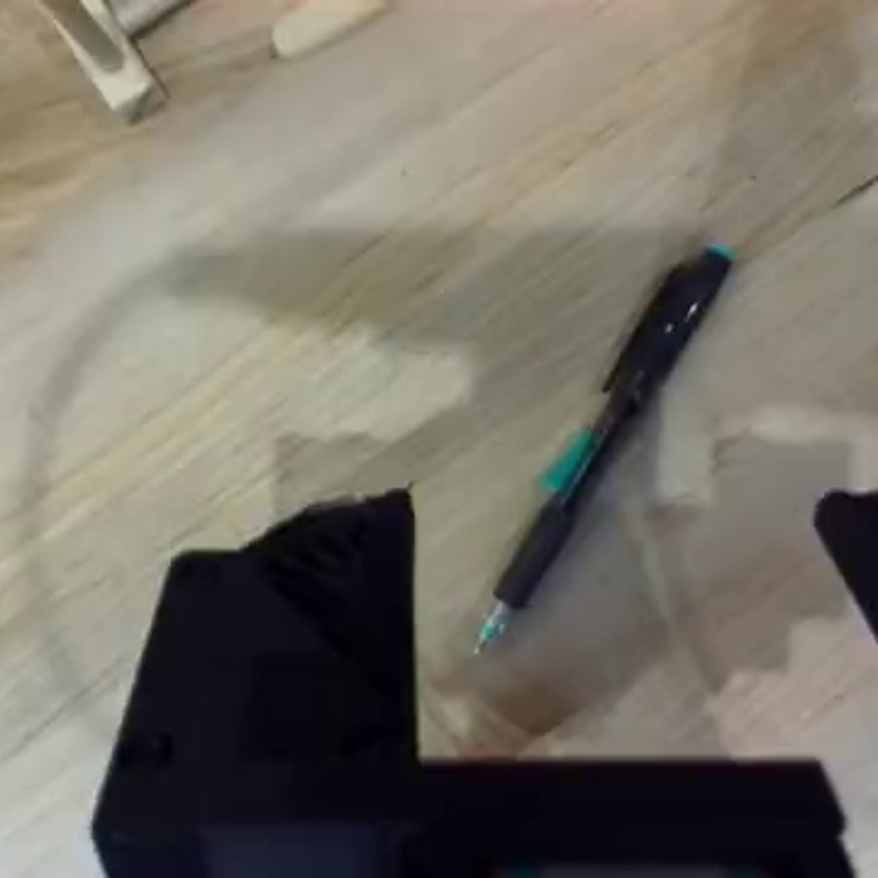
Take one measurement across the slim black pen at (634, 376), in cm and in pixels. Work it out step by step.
True span: about 12.8 cm
Edges: (497, 600), (714, 247)
Span in the image = sqrt((714 - 497)^2 + (600 - 247)^2) = 414 px
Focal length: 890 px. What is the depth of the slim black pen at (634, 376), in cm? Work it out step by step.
Distance from the camera = focal length * true span / span in the image = 890 * 12.8 / 414 = 27.5 cm
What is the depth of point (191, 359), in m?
0.28
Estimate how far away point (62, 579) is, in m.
0.29
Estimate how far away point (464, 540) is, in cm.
28.6
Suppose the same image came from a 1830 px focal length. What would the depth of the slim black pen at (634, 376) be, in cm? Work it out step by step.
Distance from the camera = focal length * true span / span in the image = 1830 * 12.8 / 414 = 56.6 cm
